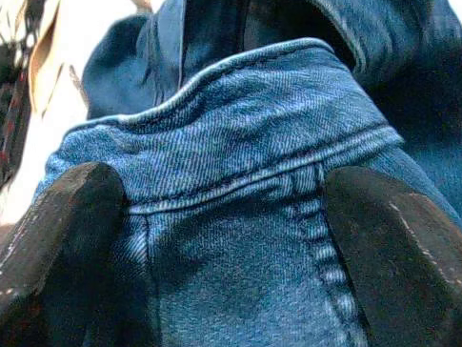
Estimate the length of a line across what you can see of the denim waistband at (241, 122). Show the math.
Real span ≈ 9.8 cm
Edge pixels: (47, 174), (362, 90)
Span in the image = √((362 − 47)² + (174 − 90)²) = 326 px
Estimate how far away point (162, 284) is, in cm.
9.9
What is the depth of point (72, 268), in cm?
6.9
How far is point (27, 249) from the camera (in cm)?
6.3
